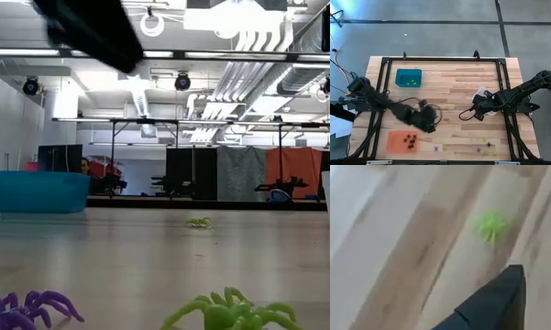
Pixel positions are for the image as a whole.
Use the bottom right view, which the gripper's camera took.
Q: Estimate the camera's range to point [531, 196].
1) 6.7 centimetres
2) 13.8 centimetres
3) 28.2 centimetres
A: 3)
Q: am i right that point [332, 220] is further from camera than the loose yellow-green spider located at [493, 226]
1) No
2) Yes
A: 2)
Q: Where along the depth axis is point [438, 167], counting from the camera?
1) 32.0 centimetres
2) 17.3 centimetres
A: 1)
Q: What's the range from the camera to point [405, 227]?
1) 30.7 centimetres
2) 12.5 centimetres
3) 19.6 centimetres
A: 1)
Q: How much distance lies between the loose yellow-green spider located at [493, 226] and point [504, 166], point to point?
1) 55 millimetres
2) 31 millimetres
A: 1)
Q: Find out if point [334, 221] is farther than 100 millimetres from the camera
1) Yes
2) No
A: 1)
